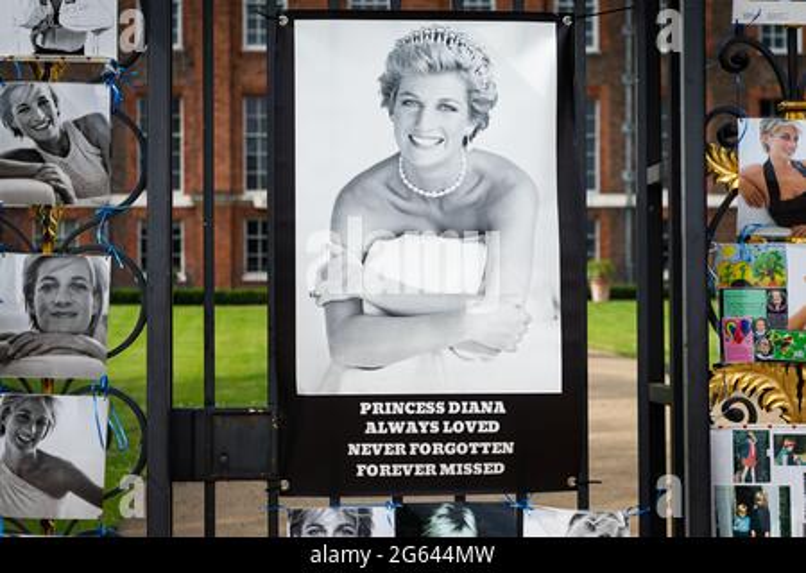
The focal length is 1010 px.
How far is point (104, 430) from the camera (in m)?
2.550
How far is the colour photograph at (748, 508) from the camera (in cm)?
263.9
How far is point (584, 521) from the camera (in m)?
2.650
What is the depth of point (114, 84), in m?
2.578
